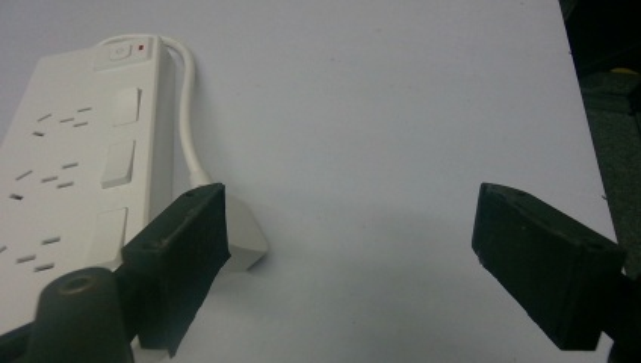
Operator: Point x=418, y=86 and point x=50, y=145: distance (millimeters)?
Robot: About 226mm apart.
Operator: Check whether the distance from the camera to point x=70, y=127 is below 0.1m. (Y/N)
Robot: N.
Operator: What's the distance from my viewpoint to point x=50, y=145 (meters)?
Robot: 0.182m.
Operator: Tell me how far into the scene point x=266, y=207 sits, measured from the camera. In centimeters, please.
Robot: That's 17.8cm.
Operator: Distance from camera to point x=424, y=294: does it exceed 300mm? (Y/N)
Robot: N.
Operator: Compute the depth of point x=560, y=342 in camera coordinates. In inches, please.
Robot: About 2.7in from the camera.
